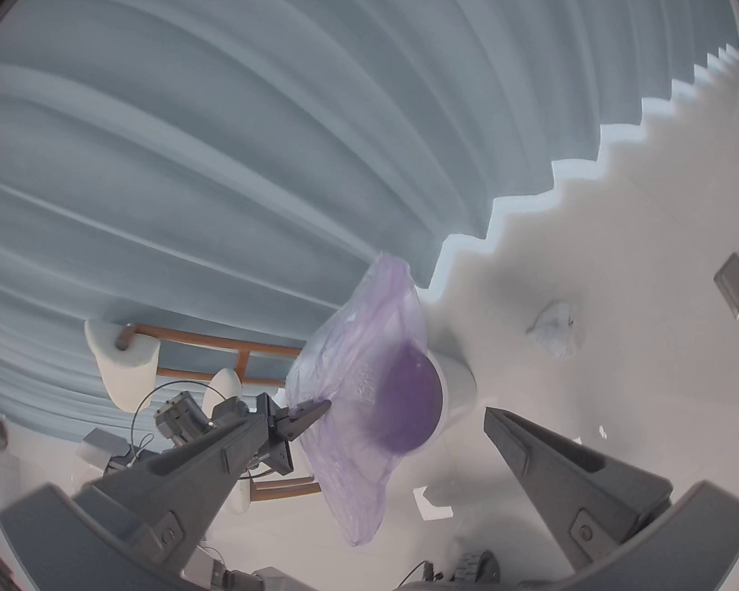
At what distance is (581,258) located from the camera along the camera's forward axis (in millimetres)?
439

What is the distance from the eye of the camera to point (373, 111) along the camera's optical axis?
30.7 centimetres

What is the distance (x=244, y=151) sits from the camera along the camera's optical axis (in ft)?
0.963

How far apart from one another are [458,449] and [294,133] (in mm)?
768

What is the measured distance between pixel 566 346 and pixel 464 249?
40.8cm

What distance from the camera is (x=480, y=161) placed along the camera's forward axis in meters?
0.499

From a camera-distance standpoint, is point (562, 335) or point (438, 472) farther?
point (438, 472)

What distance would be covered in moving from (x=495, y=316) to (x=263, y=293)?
62.8 cm

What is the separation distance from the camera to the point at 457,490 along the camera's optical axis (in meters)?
0.459

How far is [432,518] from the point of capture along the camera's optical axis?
1.510ft

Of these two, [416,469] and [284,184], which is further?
[416,469]

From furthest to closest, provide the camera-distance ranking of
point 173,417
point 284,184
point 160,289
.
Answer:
1. point 160,289
2. point 284,184
3. point 173,417

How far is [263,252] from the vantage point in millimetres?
497

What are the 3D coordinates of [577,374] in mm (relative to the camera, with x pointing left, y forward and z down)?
(-442, 381, 165)

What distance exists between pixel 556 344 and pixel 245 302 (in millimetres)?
745

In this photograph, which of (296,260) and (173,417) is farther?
(296,260)

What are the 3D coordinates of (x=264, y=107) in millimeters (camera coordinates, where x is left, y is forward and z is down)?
(165, 293, -292)

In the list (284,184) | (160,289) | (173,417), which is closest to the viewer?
(173,417)

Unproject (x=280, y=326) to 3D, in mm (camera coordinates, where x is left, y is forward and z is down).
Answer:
(267, 678, 92)

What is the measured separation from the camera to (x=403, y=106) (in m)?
0.294

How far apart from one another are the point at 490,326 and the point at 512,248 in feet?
0.733

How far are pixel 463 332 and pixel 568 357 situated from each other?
275mm

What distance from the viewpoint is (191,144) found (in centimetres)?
24.3
